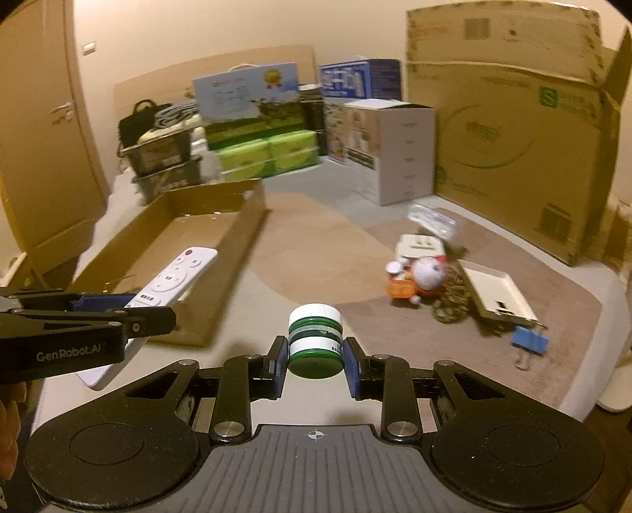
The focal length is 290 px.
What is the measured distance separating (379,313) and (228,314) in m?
0.170

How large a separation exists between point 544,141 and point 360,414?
42.1cm

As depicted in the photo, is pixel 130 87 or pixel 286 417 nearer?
pixel 286 417

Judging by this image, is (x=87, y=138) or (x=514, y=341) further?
(x=87, y=138)

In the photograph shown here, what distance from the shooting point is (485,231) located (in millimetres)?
423

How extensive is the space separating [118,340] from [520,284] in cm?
41.2

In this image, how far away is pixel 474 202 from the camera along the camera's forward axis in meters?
0.463

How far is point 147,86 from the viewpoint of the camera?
1252 millimetres

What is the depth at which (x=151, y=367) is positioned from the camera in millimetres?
273

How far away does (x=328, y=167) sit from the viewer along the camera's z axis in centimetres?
72.7

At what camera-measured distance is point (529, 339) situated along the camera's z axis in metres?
0.233

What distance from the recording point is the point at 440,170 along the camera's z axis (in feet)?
1.678

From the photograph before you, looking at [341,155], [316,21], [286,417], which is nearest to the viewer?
[286,417]

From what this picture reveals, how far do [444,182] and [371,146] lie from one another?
0.164 metres

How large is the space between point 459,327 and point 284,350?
0.231 metres

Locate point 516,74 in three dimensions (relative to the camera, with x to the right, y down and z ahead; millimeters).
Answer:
(290, -285, 276)

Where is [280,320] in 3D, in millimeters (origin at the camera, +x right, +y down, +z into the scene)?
(-38, 52, 317)

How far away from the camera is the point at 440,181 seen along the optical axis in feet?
1.717

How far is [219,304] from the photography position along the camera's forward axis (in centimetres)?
33.6

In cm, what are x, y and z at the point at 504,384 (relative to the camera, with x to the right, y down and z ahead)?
(17.3, 10.3, 21.5)

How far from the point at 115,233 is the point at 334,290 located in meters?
0.560

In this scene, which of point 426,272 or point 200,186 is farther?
point 200,186

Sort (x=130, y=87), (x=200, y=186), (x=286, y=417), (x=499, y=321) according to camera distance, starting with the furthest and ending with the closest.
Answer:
(x=130, y=87) > (x=200, y=186) > (x=499, y=321) > (x=286, y=417)
